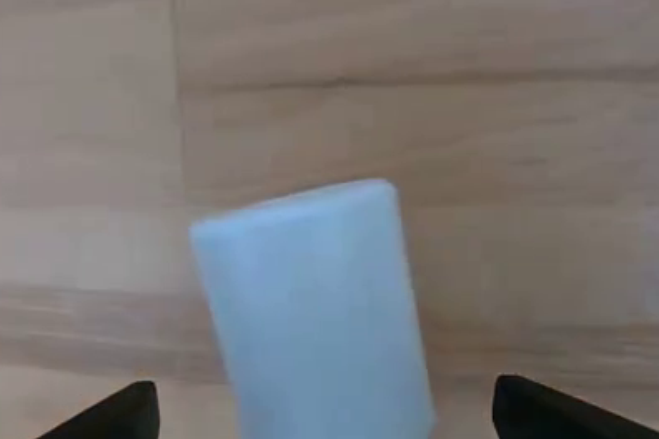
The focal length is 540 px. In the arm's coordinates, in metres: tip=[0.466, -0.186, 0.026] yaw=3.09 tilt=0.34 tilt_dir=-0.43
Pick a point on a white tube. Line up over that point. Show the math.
White tube: at (317, 356)
Spot straight below the gripper: (322, 395)
Offset right in the picture ≈ 0.000 m
Offset up in the picture ≈ 0.010 m
Picture right, in the arm's axes = (cos(yaw), sin(yaw)) = (cos(3.09), sin(3.09)) = (-0.999, 0.052)
Picture up, in the arm's axes = (-sin(yaw), cos(yaw)) = (-0.052, -0.999)
Move = offset right * picture right + offset up * picture up = 0.000 * (-0.999, 0.052) + 0.010 * (-0.052, -0.999) = (-0.001, -0.010) m
Target = tip + move = (0.466, -0.186) + (-0.001, -0.010) = (0.465, -0.196) m
Length of the move = sqrt((-0.001)^2 + (-0.010)^2) = 0.010 m
Already lined up (within 0.02 m)? 0.010 < 0.02, so yes
